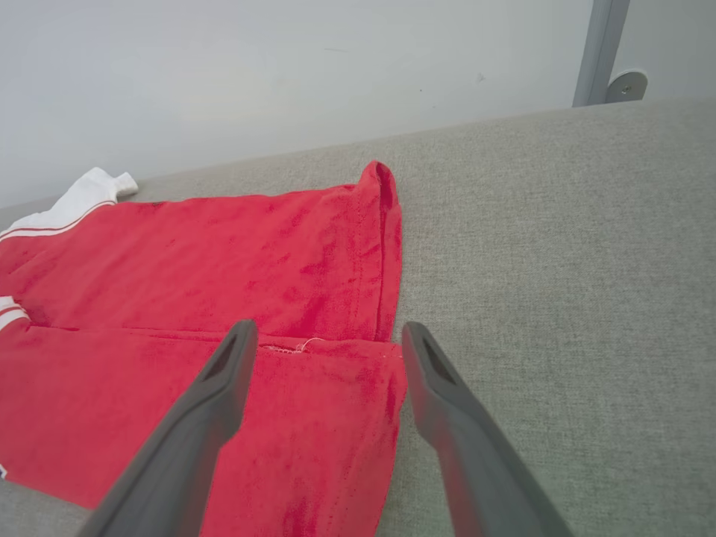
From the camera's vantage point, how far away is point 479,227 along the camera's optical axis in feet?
0.764

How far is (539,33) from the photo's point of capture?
38.6 centimetres

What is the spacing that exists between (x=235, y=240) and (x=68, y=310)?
140mm

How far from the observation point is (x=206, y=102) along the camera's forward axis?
1.488 ft

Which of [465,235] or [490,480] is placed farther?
[465,235]

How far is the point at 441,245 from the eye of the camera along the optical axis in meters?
0.230

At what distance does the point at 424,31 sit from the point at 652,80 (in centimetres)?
27.4

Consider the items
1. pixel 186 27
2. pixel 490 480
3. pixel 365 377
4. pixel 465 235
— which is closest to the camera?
pixel 490 480

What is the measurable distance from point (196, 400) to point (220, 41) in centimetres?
44.4

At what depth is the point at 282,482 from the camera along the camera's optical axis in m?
0.156

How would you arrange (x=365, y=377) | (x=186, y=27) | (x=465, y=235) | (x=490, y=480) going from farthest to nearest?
(x=186, y=27), (x=465, y=235), (x=365, y=377), (x=490, y=480)

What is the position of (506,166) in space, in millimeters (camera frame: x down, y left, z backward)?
(-71, -103, -265)

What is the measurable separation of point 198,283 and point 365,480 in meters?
0.167

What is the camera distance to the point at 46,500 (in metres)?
0.182

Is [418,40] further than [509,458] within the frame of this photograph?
Yes

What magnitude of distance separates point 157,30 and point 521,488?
50.9cm

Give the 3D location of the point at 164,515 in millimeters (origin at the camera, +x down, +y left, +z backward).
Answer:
(39, 30, -54)

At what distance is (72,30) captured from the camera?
1.254 feet

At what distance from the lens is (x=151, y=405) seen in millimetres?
196

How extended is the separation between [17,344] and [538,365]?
334 mm

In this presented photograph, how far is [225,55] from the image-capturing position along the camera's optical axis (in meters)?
0.408

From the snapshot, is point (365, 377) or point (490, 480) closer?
point (490, 480)

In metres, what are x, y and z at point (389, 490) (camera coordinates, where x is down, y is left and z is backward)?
(0.095, -0.014, -0.158)
